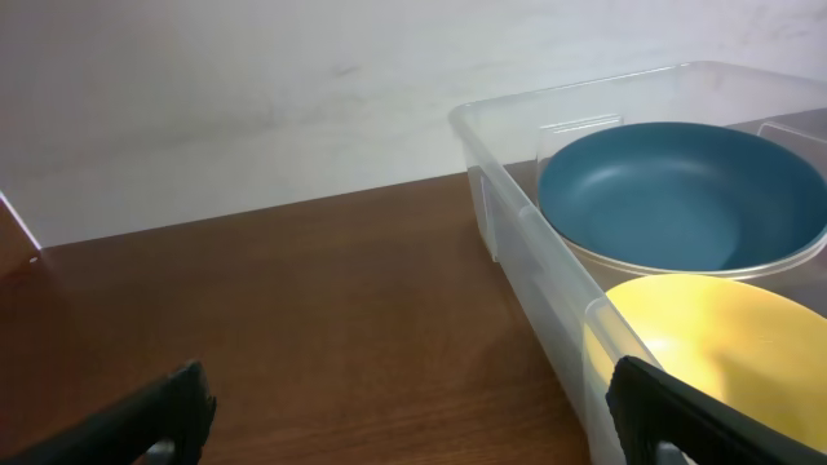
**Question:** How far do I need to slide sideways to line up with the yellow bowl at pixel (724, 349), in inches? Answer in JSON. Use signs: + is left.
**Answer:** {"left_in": -7.3}

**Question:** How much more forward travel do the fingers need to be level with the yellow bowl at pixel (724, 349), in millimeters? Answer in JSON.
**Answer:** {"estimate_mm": 123}

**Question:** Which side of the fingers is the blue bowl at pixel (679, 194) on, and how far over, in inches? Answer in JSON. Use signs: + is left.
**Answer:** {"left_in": -9.7}

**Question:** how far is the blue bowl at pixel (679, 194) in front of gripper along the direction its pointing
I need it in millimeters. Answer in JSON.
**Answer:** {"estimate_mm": 297}

